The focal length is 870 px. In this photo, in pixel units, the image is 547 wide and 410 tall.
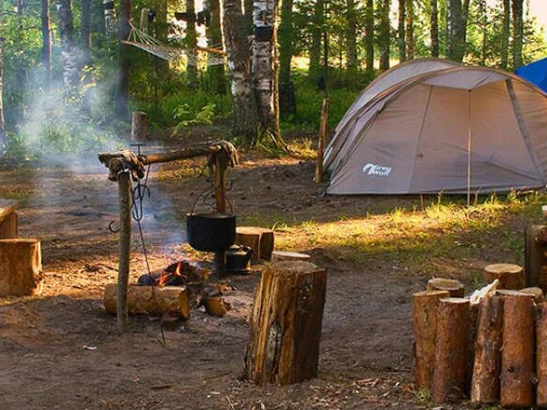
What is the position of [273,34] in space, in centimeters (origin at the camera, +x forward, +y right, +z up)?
(1484, 0, 292)

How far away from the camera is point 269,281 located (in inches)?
192

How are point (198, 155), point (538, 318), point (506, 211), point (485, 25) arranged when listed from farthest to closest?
point (485, 25) > point (506, 211) > point (198, 155) > point (538, 318)

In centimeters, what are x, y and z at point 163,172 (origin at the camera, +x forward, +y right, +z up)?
(1418, -178, 52)

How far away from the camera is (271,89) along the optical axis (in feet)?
49.9

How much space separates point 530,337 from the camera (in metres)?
4.37

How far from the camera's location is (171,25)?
2462 centimetres

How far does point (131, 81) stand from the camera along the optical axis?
21673 mm

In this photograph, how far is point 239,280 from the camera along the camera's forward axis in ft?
26.1

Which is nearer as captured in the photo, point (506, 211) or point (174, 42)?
point (506, 211)

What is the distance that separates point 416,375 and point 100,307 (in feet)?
9.86

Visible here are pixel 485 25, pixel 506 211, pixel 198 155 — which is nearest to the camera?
pixel 198 155

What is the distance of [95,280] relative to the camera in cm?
770

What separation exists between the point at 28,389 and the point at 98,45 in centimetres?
1668

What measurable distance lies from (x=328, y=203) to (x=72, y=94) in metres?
7.73

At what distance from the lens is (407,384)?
4831mm

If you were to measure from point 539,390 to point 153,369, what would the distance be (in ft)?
7.92

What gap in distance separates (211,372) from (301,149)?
1014cm

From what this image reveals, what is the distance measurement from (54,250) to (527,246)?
4664mm

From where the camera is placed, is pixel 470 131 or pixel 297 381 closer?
pixel 297 381

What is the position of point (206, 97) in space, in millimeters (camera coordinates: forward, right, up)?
(21515, -1652, 2654)

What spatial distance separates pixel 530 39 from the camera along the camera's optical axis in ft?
86.0

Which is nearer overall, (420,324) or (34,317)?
(420,324)
